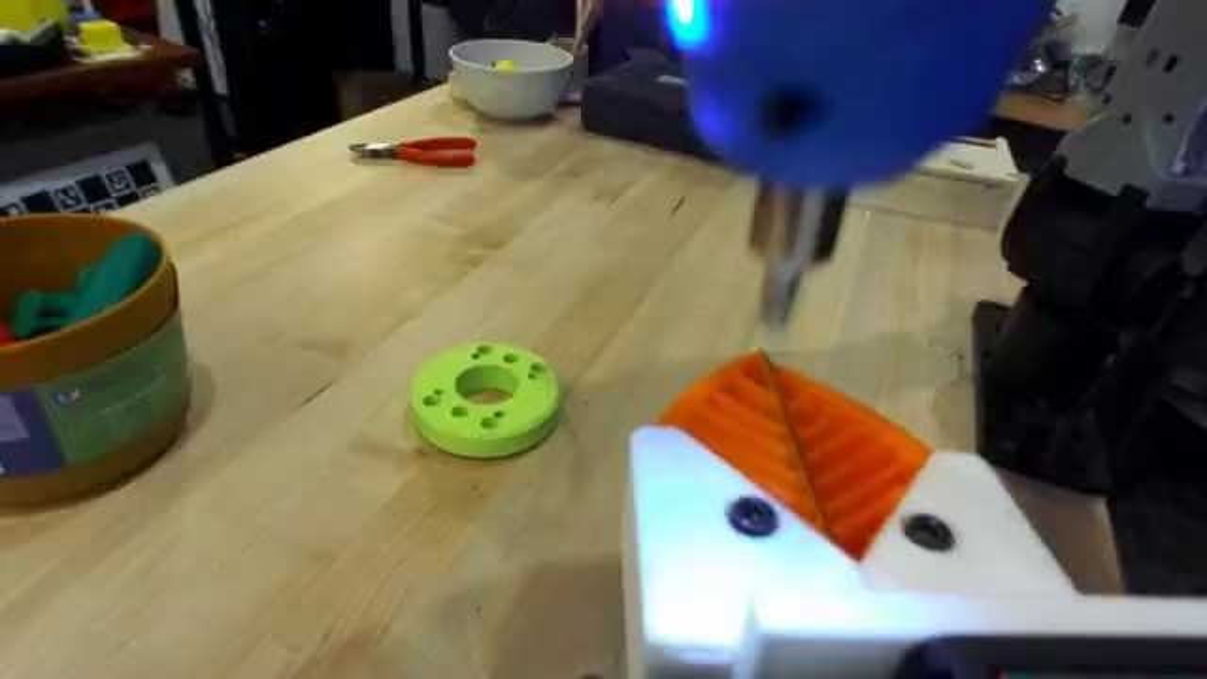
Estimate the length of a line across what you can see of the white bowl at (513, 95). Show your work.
Actual size ≈ 13.6 cm
Opposite edges: (453, 80), (566, 80)
Size in the image = 566 − 453 = 113 px
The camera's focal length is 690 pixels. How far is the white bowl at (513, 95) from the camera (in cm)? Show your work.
Depth = focal length × actual size / size in the image = 690 × 13.6 / 113 = 83.0 cm
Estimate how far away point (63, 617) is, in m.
0.294
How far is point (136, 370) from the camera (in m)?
0.330
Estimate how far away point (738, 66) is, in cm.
6.7
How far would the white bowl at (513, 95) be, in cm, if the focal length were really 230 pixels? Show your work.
Depth = focal length × actual size / size in the image = 230 × 13.6 / 113 = 27.7 cm
